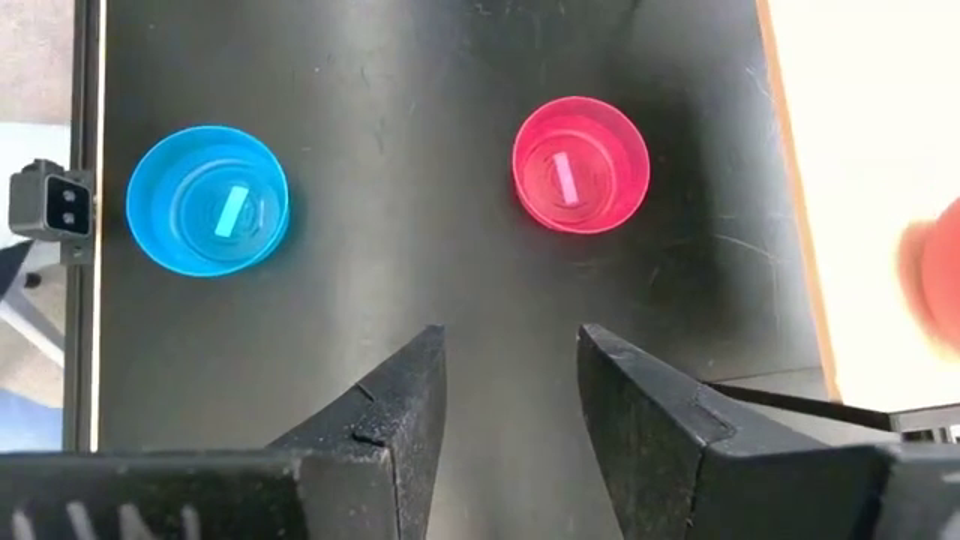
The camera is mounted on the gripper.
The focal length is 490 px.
### Find the left/right offset of the magenta bowl at (x=579, y=165) relative to the tips of the gripper. In centimetres, please. Number only. Use signs: + is left.
-8.2

### How far forward must the end effector still travel before its fingertips draw level with the magenta bowl at (x=579, y=165)? In centimetres, please. Number only.
36.1

